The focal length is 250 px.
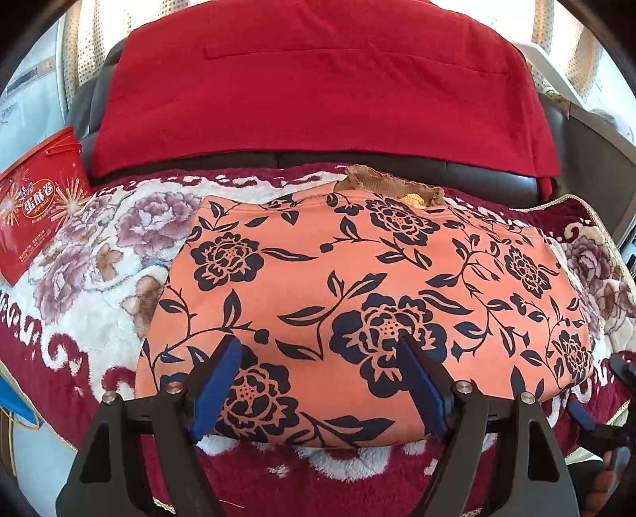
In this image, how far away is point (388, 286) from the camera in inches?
7.27

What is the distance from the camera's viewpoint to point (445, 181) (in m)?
0.44

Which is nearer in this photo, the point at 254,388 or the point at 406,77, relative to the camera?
the point at 254,388

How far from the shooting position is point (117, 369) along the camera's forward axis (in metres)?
0.16

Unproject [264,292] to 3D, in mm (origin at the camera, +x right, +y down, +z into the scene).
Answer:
(-41, 17, 189)

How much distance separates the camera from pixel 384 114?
0.43m

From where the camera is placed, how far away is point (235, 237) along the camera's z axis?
0.781 ft

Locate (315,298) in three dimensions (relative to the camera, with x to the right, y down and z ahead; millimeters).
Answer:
(-1, 21, 181)

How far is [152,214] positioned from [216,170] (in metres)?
0.16

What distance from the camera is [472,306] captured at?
0.17 metres

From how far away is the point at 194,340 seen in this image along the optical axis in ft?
0.54

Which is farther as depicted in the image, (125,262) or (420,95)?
(420,95)

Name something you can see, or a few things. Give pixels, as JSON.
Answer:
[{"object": "plush red-and-white flowered blanket", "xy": [92, 286]}]

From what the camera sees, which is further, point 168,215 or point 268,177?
point 268,177

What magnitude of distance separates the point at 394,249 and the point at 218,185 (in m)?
0.29

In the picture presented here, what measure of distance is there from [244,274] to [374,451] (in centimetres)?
17.1

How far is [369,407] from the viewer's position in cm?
13.1

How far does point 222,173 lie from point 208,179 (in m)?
0.03
